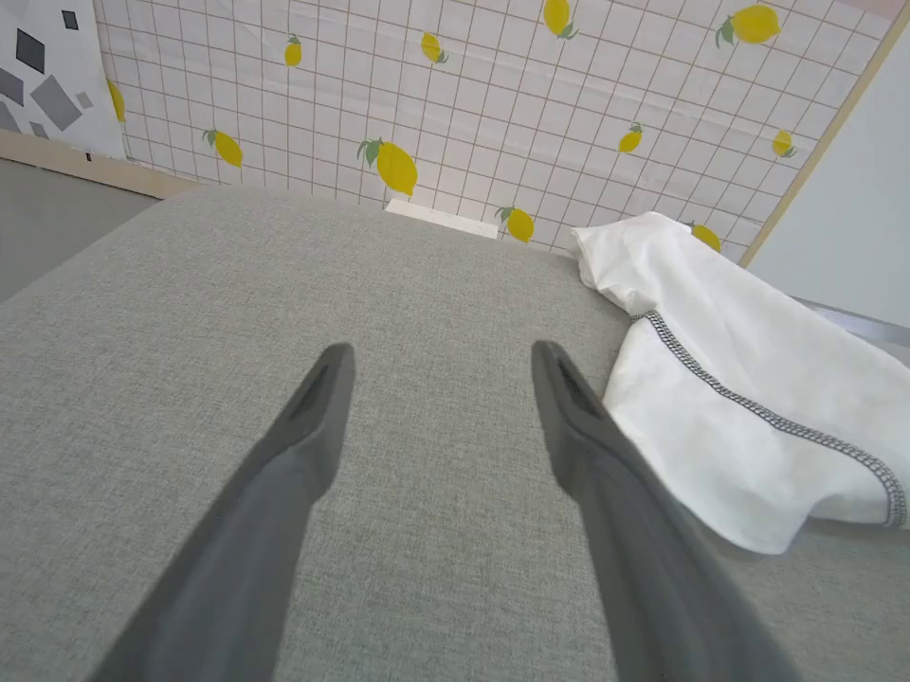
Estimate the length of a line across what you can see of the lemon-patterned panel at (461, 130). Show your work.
True size ≈ 130.6 cm
Opposite edges: (123, 130), (826, 130)
Size in the image = 826 − 123 = 703 px
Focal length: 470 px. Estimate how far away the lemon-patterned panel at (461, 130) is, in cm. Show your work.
Depth = focal length × true size ÷ size in the image = 470 × 130.6 ÷ 703 = 87.3 cm
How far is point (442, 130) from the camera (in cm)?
84.6
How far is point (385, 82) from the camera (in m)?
0.815
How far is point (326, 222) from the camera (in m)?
0.380
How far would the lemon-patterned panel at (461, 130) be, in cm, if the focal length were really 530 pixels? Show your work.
Depth = focal length × true size ÷ size in the image = 530 × 130.6 ÷ 703 = 98.5 cm
